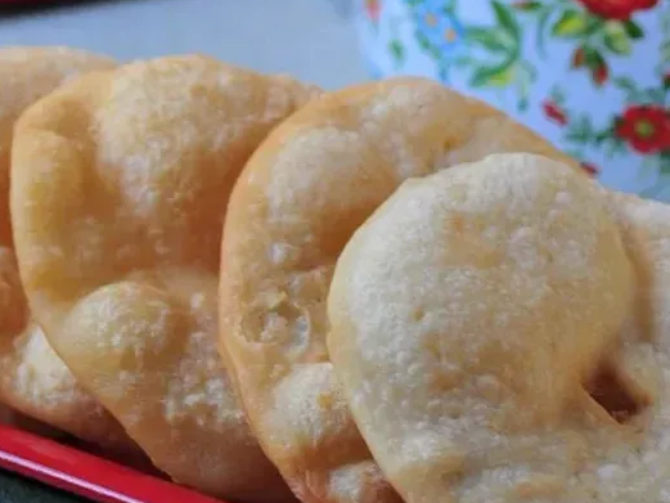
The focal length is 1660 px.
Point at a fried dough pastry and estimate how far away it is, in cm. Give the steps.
Position in the image: (301, 264)
Opposite edges: (297, 495), (371, 82)
Size in the image = sqrt((371 - 297)^2 + (495 - 82)^2) = 420 px
Actual size ≈ 10.0 cm
Depth = focal length * actual size / size in the image = 1660 * 10.0 / 420 = 39.5 cm
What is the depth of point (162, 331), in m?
0.407
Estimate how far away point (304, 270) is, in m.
0.397
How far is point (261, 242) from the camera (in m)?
0.395
